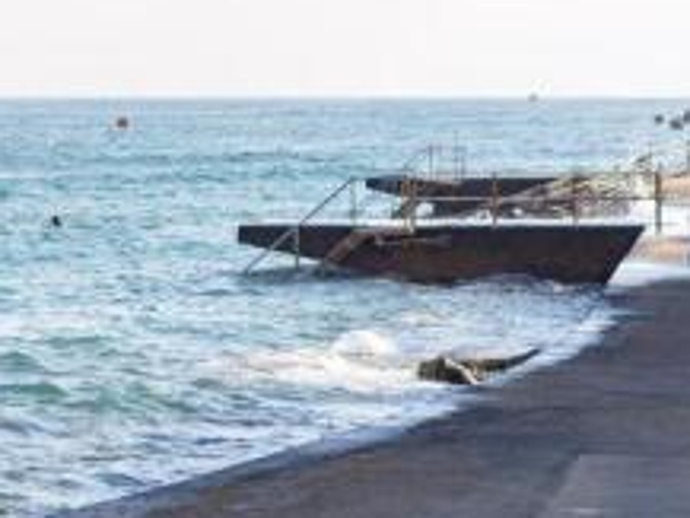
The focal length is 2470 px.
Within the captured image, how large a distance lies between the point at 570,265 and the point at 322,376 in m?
13.2

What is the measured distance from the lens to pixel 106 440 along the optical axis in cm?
2493

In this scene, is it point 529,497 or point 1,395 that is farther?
point 1,395

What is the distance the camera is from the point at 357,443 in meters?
17.9

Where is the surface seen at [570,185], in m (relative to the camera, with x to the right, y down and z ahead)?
(4.52, -1.48, 50.53)

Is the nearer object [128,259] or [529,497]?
[529,497]

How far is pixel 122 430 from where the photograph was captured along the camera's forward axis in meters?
25.7

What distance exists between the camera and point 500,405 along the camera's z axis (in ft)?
62.2

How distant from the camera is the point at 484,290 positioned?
41.2 meters

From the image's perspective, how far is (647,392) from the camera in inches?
751

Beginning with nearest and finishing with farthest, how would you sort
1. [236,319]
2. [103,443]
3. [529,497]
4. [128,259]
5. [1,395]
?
[529,497] < [103,443] < [1,395] < [236,319] < [128,259]

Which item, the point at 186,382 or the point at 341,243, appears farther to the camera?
the point at 341,243

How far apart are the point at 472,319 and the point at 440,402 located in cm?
1479

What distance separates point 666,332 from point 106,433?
5.92m

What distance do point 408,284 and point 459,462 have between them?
90.6 feet

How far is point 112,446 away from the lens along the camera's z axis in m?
24.4

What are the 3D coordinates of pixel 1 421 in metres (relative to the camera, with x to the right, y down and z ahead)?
(-3.77, 1.79, 27.04)

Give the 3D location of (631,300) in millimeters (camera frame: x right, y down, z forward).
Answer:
(3015, 435, 26688)

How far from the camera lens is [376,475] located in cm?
1566

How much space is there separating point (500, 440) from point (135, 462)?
6648 millimetres

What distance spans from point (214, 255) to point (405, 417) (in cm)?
3915

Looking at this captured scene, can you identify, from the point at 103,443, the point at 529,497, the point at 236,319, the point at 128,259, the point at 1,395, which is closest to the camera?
the point at 529,497

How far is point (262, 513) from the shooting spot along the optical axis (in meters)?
14.4
